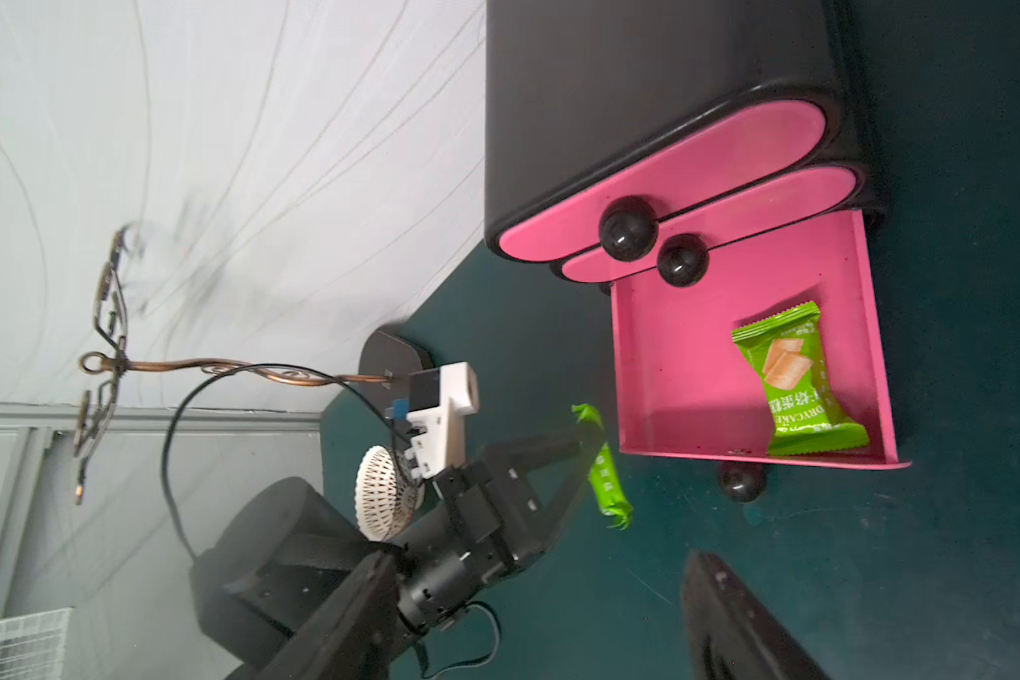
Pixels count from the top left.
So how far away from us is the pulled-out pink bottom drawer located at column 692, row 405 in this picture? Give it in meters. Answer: 0.338 meters.
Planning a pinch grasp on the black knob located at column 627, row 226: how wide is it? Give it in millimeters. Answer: 29 millimeters.
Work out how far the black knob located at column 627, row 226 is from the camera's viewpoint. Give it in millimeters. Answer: 224 millimeters.
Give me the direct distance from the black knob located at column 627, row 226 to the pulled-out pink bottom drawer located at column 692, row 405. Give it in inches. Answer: 6.7 inches.
